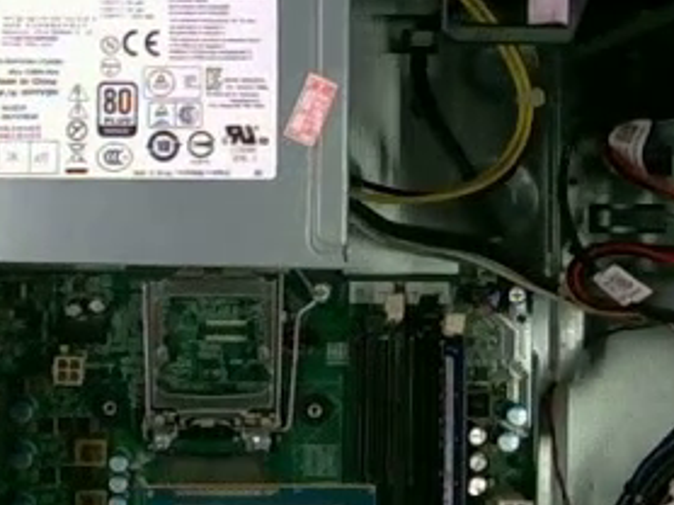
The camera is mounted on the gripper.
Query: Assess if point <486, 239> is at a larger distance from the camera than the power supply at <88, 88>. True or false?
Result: true
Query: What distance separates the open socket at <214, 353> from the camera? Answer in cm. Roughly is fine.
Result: approx. 35 centimetres
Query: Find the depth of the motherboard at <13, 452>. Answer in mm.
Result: approx. 336 millimetres
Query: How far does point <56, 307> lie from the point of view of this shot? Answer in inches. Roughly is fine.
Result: approx. 13 inches
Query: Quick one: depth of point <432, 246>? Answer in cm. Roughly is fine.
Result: approx. 36 centimetres
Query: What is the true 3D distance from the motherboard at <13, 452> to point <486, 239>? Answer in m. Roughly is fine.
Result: approx. 0.19 metres
